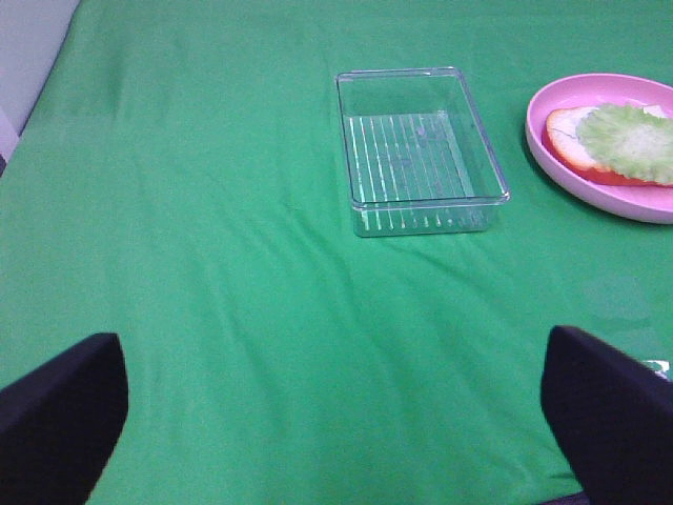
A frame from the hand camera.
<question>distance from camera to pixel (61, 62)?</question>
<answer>63.2 centimetres</answer>
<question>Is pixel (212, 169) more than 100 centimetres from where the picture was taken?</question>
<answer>no</answer>
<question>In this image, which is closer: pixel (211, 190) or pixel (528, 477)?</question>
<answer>pixel (528, 477)</answer>
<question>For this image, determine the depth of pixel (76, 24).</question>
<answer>68.6 centimetres</answer>
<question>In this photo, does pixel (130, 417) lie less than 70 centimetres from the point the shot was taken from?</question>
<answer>yes</answer>
